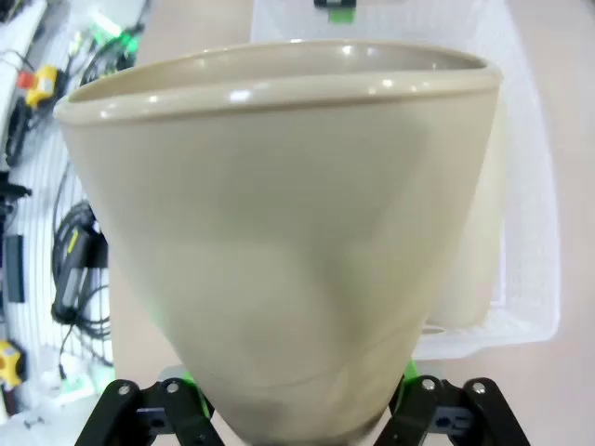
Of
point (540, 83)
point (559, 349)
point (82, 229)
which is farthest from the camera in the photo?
point (82, 229)

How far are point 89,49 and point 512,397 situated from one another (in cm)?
83.4

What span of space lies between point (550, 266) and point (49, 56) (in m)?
1.039

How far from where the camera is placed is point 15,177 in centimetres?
55.5

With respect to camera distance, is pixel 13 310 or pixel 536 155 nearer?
pixel 536 155

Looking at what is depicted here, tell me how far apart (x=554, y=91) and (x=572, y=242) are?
0.494ft

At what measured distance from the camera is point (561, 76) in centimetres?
24.7

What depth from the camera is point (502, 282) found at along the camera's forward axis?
0.810ft

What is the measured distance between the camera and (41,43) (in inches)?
23.73

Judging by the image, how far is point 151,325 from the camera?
30.8 centimetres

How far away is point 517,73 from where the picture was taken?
25.8 cm

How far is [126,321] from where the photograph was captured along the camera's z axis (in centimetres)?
31.5

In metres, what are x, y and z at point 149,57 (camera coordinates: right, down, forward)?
(-0.186, -0.214, 0.344)

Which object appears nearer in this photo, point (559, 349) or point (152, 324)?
point (559, 349)

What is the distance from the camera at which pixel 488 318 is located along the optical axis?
246mm

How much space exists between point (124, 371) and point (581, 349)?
466mm

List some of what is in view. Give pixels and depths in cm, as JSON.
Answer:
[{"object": "floor", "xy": [38, 185], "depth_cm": 55.0}]

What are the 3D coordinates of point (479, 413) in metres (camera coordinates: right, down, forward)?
(0.054, 0.055, 0.082)
